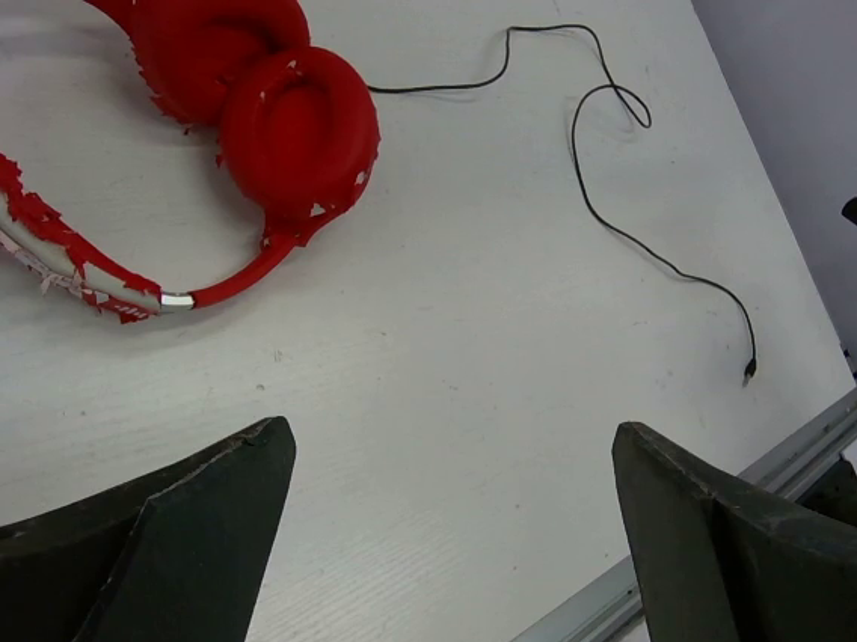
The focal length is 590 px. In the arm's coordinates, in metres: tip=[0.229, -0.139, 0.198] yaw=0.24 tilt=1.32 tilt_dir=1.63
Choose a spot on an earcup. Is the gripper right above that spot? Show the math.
Earcup: pixel (299, 124)
Going straight down, the gripper lands at: (254, 513)
Gap right in the image ≈ -0.020 m, after correcting for the viewing angle (in raw pixels, the point is right of the landing spot)
Gap up in the image ≈ 0.188 m
Image right, in the arm's axes = (cos(yaw), sin(yaw)) = (cos(0.24), sin(0.24)) = (0.971, 0.238)
Image up, in the arm's axes = (-sin(yaw), cos(yaw)) = (-0.238, 0.971)
Move = gap right × image right + gap up × image up = -0.020 × (0.971, 0.238) + 0.188 × (-0.238, 0.971) = (-0.064, 0.178) m
Goal = tip + move = (0.229, -0.139) + (-0.064, 0.178) = (0.165, 0.039) m
Distance to move = √((-0.064)² + 0.178²) = 0.189 m
Lined up (within 0.02 m)? 0.189 ≥ 0.02, so no
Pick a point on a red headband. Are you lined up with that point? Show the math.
Red headband: pixel (233, 67)
Going straight down, the gripper lands at: (254, 513)
Gap right in the image ≈ -0.055 m
Gap up in the image ≈ 0.212 m
Image right, in the arm's axes = (cos(yaw), sin(yaw)) = (cos(0.24), sin(0.24)) = (0.971, 0.238)
Image up, in the arm's axes = (-sin(yaw), cos(yaw)) = (-0.238, 0.971)
Move = gap right × image right + gap up × image up = -0.055 × (0.971, 0.238) + 0.212 × (-0.238, 0.971) = (-0.104, 0.193) m
Goal = tip + move = (0.229, -0.139) + (-0.104, 0.193) = (0.125, 0.054) m
Distance to move = √((-0.104)² + 0.193²) = 0.219 m
Lined up (within 0.02 m)? 0.219 ≥ 0.02, so no
